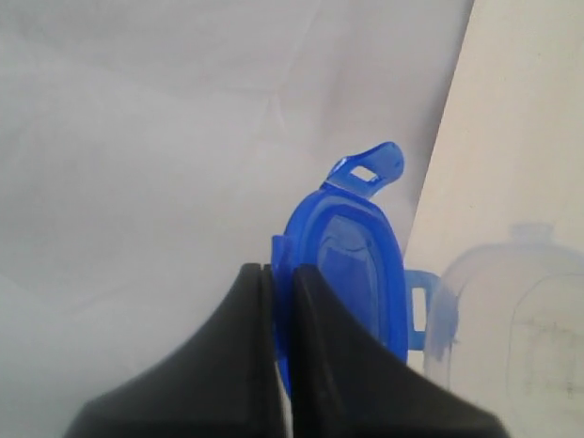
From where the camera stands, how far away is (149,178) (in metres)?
0.403

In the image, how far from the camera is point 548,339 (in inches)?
12.93

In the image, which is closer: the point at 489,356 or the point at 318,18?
the point at 489,356

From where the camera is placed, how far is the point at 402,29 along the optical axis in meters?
0.461

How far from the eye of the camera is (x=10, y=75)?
36.1 centimetres

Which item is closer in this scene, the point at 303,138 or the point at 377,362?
the point at 377,362

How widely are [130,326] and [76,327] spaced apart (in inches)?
1.68

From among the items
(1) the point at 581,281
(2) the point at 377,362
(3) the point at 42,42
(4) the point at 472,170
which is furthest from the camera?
(4) the point at 472,170

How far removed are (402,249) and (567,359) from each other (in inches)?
7.89

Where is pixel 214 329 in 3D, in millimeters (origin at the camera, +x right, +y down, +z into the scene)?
(-14, 20, 86)

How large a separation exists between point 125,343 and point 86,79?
228mm

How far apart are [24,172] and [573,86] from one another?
42.8 centimetres

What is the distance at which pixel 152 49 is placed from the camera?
0.390 metres

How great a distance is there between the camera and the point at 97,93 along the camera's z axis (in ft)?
1.253

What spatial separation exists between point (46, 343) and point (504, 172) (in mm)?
404

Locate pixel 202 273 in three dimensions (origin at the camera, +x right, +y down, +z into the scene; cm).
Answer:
(-8.3, 5.0, 43.0)

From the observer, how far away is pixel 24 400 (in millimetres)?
383

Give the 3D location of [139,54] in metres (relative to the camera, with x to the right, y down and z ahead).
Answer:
(-0.129, -0.140, 0.388)

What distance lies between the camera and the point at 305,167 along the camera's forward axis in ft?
1.479

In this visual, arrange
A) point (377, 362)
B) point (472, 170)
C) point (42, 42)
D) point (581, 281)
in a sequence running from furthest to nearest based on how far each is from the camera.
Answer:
point (472, 170), point (42, 42), point (581, 281), point (377, 362)

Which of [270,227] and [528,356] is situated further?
[270,227]

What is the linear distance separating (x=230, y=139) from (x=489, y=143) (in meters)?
0.232

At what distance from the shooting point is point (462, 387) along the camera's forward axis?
39.2 cm
